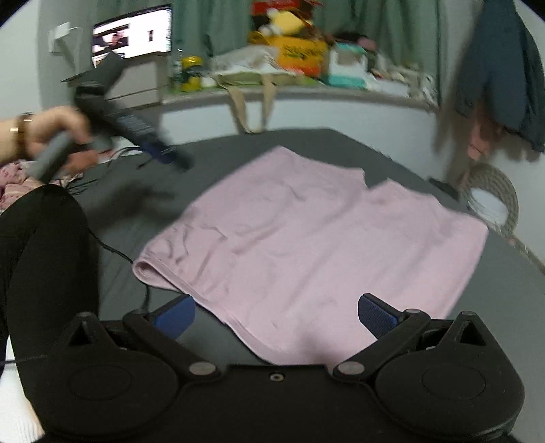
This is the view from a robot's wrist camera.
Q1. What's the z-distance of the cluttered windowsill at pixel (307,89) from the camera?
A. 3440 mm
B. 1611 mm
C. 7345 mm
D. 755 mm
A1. D.

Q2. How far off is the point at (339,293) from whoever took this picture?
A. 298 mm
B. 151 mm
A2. A.

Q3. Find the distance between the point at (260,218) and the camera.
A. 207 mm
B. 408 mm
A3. B.

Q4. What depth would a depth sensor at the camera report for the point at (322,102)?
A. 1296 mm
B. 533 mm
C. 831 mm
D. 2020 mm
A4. C.

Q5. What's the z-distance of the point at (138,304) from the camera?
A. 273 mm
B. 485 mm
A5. A.

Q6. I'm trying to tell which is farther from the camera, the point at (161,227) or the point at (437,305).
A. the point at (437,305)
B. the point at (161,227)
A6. B.

